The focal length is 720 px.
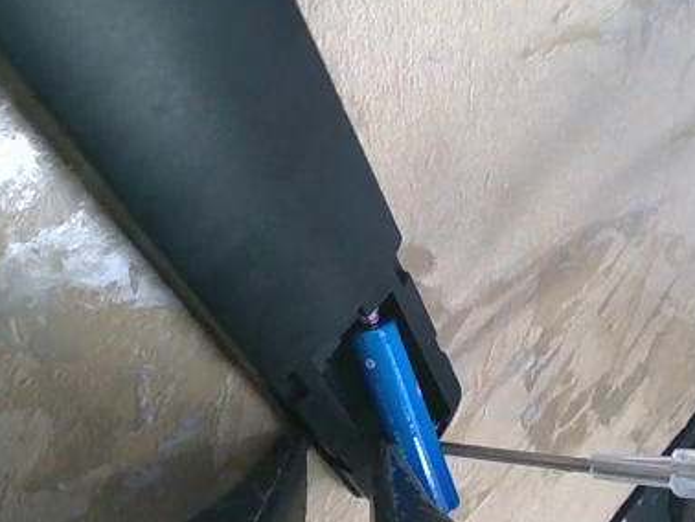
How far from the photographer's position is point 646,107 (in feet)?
0.70

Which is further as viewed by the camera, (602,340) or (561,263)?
(602,340)

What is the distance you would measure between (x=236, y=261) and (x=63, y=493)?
0.05 meters

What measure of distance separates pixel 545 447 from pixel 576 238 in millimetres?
78

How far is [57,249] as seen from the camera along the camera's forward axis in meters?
0.10

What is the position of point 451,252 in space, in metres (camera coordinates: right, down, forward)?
(0.024, -0.002, 0.167)

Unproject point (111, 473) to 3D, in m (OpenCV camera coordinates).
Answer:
(-0.040, 0.036, 0.119)

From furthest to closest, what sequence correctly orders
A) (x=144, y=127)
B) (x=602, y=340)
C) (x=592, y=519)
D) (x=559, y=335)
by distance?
(x=592, y=519) → (x=602, y=340) → (x=559, y=335) → (x=144, y=127)

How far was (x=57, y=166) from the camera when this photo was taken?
10.0 centimetres

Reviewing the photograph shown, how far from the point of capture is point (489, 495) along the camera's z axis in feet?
0.72

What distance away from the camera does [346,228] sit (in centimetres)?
12.3

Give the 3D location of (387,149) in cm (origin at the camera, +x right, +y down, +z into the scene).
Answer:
(0.8, -2.1, 14.3)

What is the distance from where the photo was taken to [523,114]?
0.560 feet

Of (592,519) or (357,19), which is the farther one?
(592,519)

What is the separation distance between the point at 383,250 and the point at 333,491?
0.07 m

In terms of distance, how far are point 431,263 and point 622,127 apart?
8.3cm

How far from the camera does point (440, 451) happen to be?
5.83 inches

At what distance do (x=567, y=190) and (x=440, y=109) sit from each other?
6.2 centimetres

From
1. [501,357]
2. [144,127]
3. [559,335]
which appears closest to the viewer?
[144,127]

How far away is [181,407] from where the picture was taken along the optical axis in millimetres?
126

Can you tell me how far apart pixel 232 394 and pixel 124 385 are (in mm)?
23

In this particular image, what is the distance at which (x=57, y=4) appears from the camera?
8.3 centimetres

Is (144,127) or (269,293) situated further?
(269,293)
